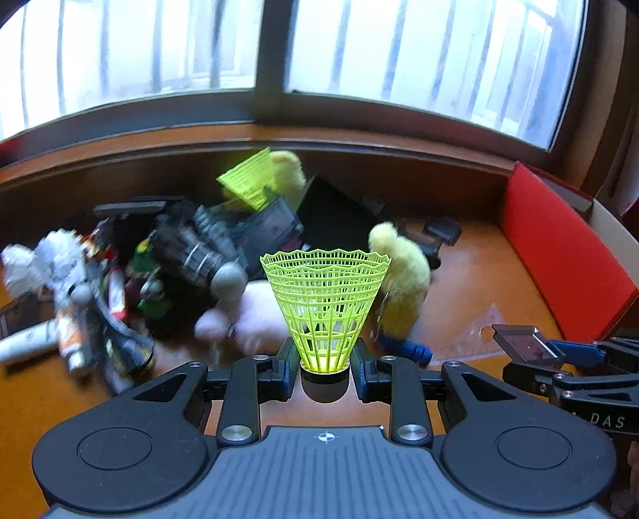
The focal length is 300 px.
Work out how far the neon-yellow plastic shuttlecock at x=325, y=296 is from the camera's viewpoint.
(A) 5.5 cm (B) 12.4 cm (C) 18.5 cm (D) 8.3 cm
B
Looking at this photo, what's the depth of the point at x=350, y=238?
(A) 39.0 cm (B) 27.1 cm
B
how far is it the neon-yellow plastic shuttlecock at x=325, y=296 to the point at x=193, y=405
(A) 7.0 cm (B) 3.6 cm
A
From where the camera is, is the point at x=561, y=144 the more distant one compared to the point at x=274, y=137?
(A) Yes (B) No
A
Going by depth from the camera, is the point at x=193, y=405 the nearer one relative to the point at x=372, y=174?
(A) Yes (B) No
A
Would you say the point at x=270, y=15 lies more than 10 cm from where the camera is?
(A) No (B) Yes
B
For this image, determine the depth of the point at x=358, y=353.
(A) 126.1 cm (B) 58.0 cm (C) 12.3 cm (D) 26.7 cm
C
I'd like to know the distance between the point at x=372, y=174 and the point at x=350, y=238.
(A) 28.0 cm (B) 16.1 cm
B
